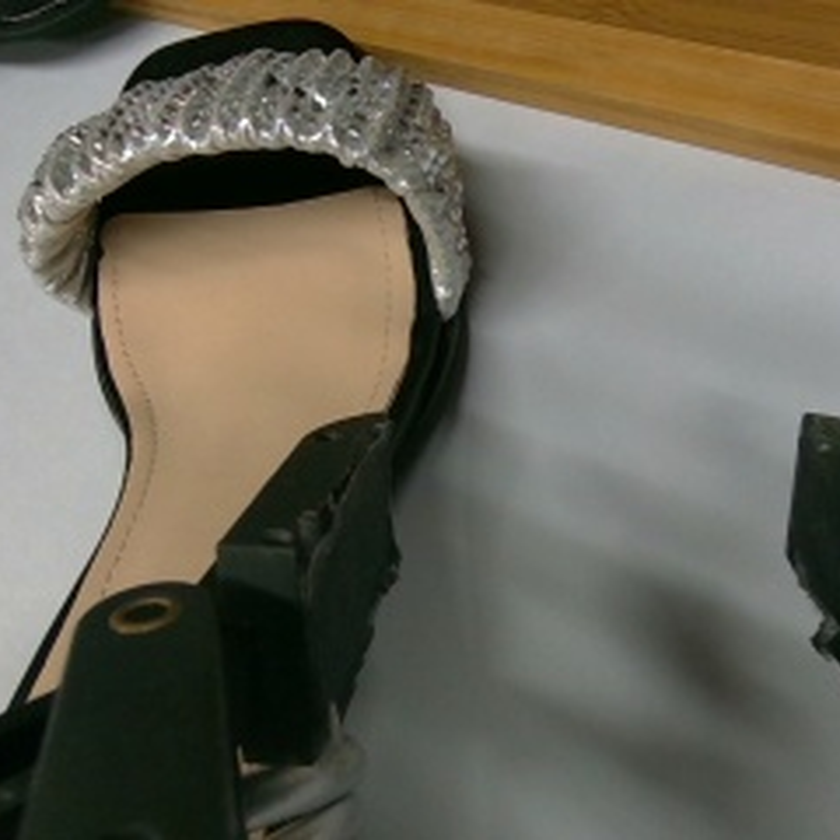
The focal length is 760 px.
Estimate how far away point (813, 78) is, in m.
0.161
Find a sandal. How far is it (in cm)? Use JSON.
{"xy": [243, 208], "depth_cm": 17.4}
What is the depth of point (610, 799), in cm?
12.6
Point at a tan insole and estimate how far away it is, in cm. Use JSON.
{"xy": [257, 299], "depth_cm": 16.1}
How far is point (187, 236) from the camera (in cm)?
17.3
